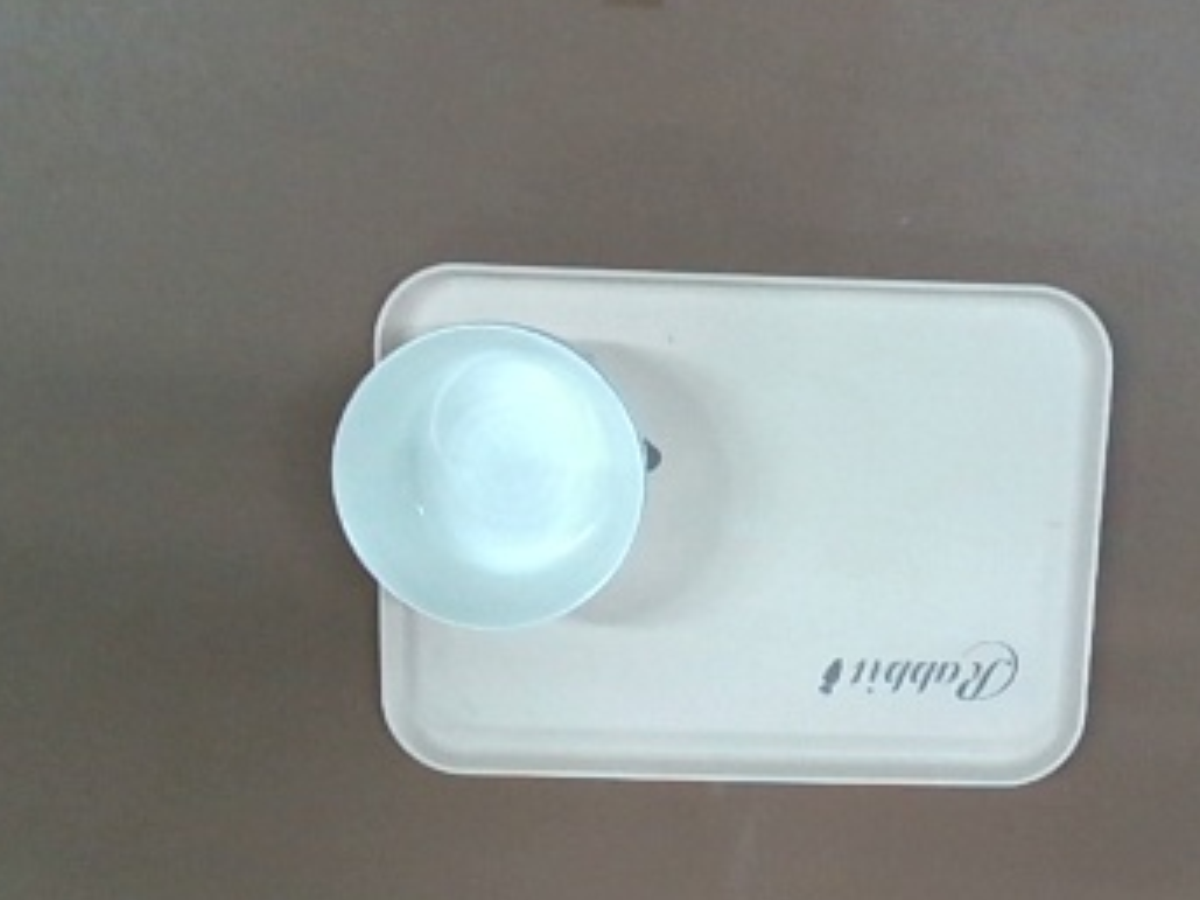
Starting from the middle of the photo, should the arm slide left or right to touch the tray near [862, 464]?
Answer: Right.
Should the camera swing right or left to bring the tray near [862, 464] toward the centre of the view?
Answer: Right.
